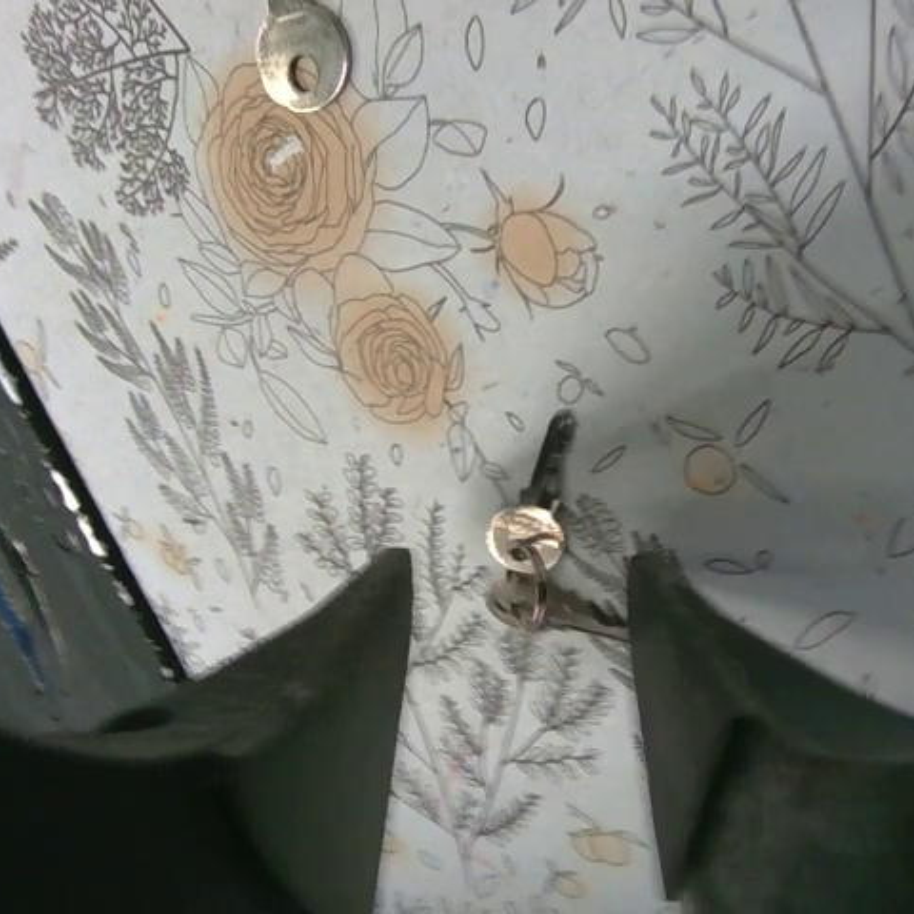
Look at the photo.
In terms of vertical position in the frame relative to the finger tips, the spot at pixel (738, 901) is further down.
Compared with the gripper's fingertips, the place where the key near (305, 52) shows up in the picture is higher.
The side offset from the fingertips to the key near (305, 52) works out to 3.8 centimetres left.
